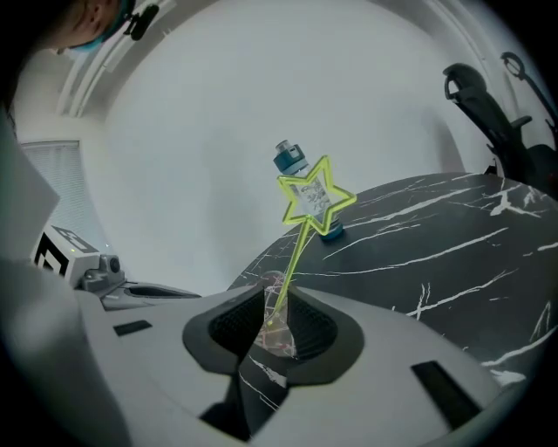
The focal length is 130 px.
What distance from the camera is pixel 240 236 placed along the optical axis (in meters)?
0.674

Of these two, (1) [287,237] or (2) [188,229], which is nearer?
(1) [287,237]

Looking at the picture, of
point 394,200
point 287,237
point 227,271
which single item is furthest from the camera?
point 227,271

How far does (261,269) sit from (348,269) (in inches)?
10.83

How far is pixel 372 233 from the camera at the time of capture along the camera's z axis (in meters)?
0.245

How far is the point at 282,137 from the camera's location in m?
0.556

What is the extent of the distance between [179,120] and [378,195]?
3.367 ft

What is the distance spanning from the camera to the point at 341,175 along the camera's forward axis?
591 mm

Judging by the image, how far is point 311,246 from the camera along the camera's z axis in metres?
0.354

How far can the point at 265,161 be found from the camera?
0.586m

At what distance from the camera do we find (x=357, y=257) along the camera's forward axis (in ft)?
0.728

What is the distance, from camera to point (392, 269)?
0.152 metres

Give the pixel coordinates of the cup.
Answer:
(275, 323)

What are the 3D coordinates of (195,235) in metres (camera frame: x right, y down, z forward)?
(-0.471, 0.074, 0.678)

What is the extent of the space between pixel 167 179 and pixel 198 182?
0.222 meters

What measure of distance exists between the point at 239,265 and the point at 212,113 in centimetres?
84.3

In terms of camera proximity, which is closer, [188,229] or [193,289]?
[188,229]

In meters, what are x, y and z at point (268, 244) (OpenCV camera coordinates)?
(-0.053, 0.114, 0.679)
